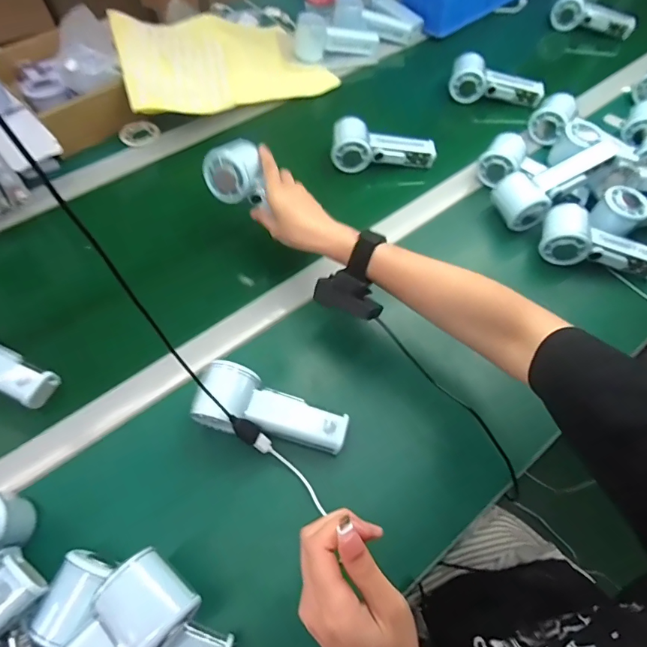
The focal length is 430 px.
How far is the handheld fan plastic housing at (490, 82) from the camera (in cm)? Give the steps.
Endpoints: (448, 81), (544, 87)
Physical size ≈ 16.3 cm
Apparent size = √((544 − 448)² + (87 − 81)²) = 96 px
Distance = focal length × physical size ÷ apparent size = 430 × 16.3 ÷ 96 = 73.0 cm
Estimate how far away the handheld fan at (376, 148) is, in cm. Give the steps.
Endpoints: (330, 149), (436, 149)
Physical size ≈ 15.7 cm
Apparent size = 436 − 330 = 106 px
Distance = focal length × physical size ÷ apparent size = 430 × 15.7 ÷ 106 = 63.7 cm
